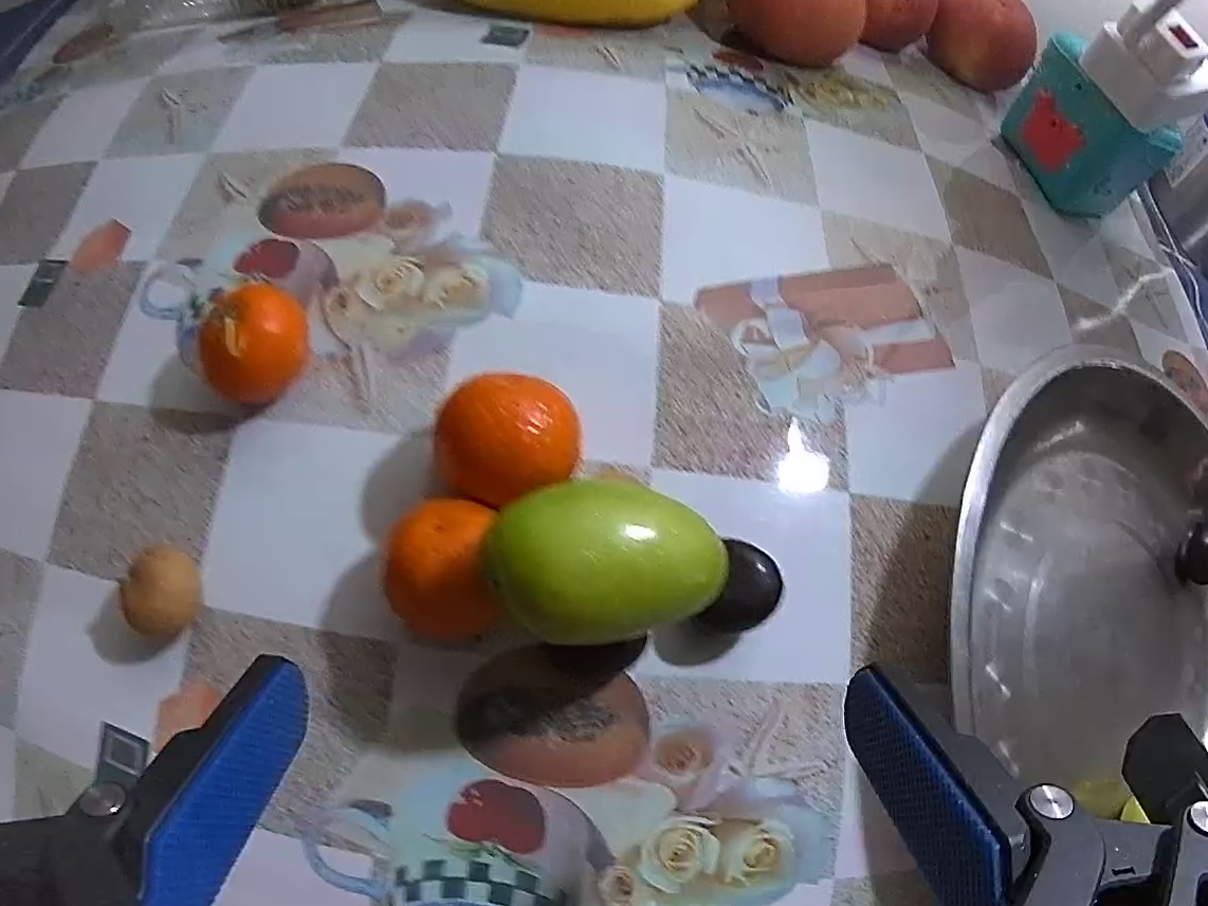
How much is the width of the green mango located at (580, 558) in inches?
1.4
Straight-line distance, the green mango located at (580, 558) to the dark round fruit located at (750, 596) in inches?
2.4
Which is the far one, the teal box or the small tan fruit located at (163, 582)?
teal box
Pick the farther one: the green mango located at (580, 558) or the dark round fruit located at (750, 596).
dark round fruit
